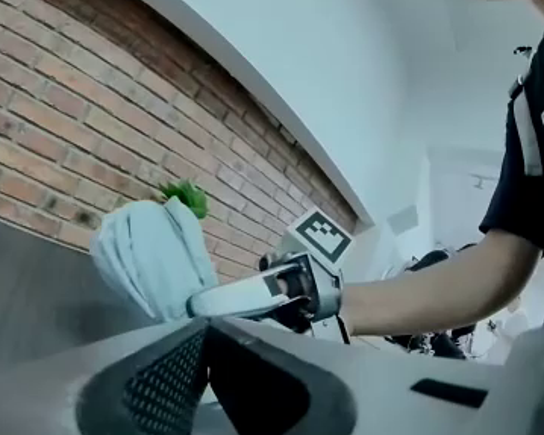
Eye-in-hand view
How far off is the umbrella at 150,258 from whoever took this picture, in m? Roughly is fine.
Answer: Approximately 0.16 metres
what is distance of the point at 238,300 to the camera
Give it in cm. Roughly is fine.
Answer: Approximately 17 centimetres
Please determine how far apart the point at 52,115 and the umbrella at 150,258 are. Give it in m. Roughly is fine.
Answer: Approximately 0.53 metres
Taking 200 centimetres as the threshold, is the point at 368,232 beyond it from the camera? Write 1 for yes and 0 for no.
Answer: 0
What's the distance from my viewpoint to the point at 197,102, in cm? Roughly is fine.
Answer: Approximately 64 centimetres
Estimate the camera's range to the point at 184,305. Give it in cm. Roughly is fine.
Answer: Approximately 16 centimetres
